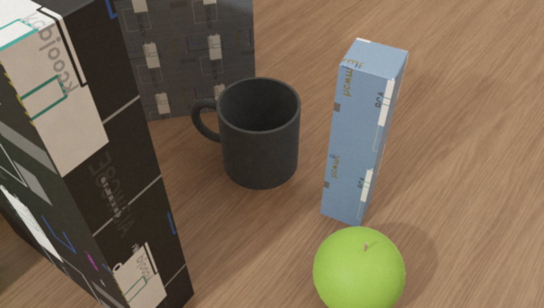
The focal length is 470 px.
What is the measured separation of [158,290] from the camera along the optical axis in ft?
1.19

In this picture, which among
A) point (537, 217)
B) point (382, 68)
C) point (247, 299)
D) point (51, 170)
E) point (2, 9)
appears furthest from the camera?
point (537, 217)

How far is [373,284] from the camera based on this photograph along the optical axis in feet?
1.18

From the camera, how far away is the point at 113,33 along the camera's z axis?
21.6 centimetres

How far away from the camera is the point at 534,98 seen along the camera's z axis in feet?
1.97

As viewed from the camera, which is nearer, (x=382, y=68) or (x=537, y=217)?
(x=382, y=68)

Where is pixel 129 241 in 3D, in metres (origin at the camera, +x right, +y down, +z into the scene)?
(-0.091, 0.056, 0.301)

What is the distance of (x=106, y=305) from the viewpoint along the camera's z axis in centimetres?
40.4

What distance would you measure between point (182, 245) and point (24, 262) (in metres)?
0.15

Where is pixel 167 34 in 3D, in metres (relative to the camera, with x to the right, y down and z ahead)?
(-0.109, -0.124, 0.491)

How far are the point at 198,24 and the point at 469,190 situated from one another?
33.6 cm

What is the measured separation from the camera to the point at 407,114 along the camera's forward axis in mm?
580

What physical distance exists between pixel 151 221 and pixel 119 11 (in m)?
0.25

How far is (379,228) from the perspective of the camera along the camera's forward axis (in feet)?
1.54

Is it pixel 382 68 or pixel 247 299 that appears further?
pixel 247 299

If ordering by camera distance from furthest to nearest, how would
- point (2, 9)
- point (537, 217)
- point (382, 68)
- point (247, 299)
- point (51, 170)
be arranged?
point (537, 217) → point (247, 299) → point (382, 68) → point (51, 170) → point (2, 9)

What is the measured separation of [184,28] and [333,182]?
0.728 ft

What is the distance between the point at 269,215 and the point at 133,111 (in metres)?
0.26

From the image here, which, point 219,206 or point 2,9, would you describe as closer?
point 2,9

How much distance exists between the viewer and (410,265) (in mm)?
441

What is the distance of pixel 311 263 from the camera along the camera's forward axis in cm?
44.3

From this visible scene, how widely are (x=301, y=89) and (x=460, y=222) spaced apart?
10.07 inches

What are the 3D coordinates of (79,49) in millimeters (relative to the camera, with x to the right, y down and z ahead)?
(-84, -45, 204)
